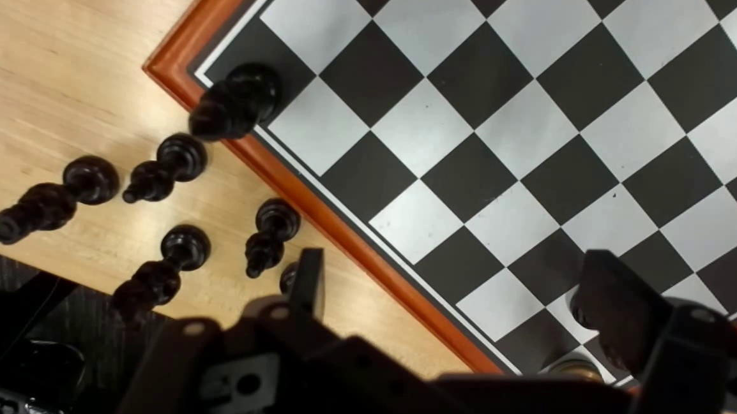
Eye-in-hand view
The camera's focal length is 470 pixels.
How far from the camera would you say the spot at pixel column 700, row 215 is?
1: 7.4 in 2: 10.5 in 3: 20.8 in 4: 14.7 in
2
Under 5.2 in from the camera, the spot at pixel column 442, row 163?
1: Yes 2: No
2
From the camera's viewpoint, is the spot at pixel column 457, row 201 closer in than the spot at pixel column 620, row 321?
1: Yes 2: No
2
